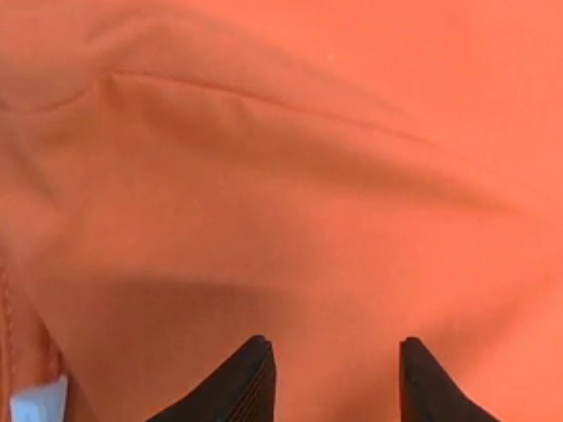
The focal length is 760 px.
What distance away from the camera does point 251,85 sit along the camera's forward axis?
164 mm

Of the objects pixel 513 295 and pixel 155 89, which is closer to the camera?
pixel 155 89

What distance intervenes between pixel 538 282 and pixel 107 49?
125 mm

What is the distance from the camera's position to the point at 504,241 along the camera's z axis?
0.196 metres

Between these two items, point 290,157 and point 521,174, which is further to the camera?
point 521,174

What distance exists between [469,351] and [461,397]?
0.093 m

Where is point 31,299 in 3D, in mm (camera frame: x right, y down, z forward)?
(-51, 19, 162)

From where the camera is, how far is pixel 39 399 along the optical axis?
0.536ft

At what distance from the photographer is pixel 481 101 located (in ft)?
0.617

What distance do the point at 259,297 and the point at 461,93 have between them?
0.071 meters

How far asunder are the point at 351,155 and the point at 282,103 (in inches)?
0.81

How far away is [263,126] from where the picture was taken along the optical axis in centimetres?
16.7

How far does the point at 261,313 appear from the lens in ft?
0.588

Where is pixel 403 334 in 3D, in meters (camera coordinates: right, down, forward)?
(0.032, 0.032, 0.190)

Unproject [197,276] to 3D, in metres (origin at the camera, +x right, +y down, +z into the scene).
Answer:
(-0.018, 0.015, 0.171)

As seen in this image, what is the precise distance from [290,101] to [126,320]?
0.060 meters

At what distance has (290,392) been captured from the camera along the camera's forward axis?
0.608ft

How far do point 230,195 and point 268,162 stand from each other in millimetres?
11

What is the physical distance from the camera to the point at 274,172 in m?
0.172

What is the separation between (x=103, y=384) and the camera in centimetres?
16.9
